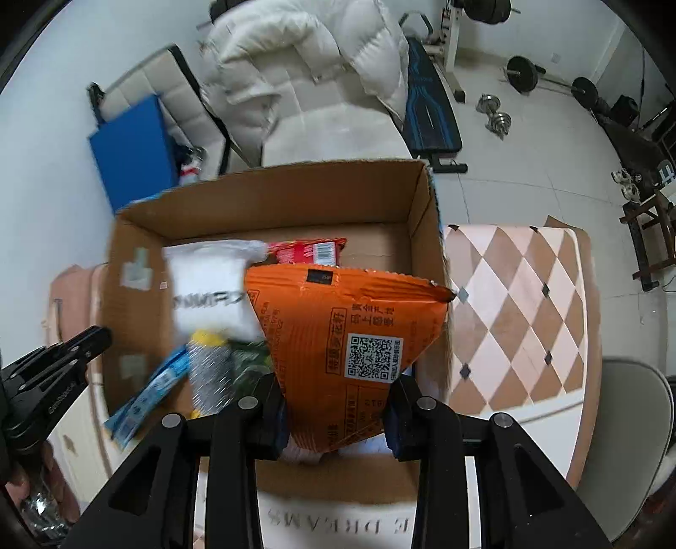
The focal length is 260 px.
From this vantage point, how far off is the weight bench at (427, 114)? In cm, please. Roughly is fine. (Use "None" if it's out of view.) ~94 centimetres
Point to an orange snack bag, then give the depth in cm. (Use "None" if it's out of view.) (351, 338), 8 centimetres
Point to a checkered cloth, then give the depth in cm. (Use "None" if it's out of view.) (520, 313), 24 centimetres
How much distance separates the camera from the surface at (355, 91)? In cm, please. Roughly is fine. ~60 centimetres
How far away from the viewer does the open cardboard box at (275, 202) sit? In cm, please. Roughly is fine. (Use "None" if it's out of view.) ~23 centimetres
